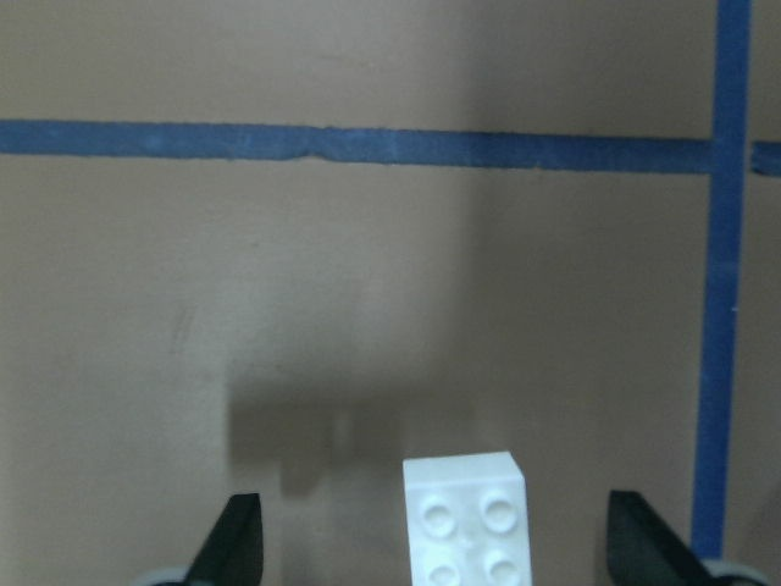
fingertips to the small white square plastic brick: 12 mm
